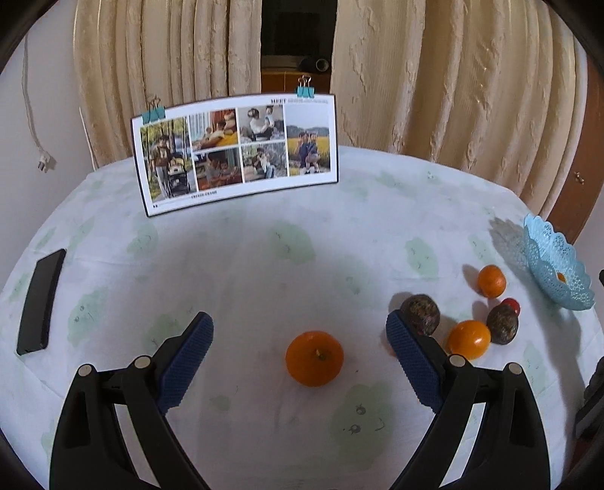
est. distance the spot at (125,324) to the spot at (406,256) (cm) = 30.2
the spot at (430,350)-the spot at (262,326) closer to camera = spot at (430,350)
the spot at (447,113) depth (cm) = 46.8
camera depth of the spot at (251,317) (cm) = 18.3
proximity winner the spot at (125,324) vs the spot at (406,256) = spot at (125,324)
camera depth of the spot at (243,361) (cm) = 15.5
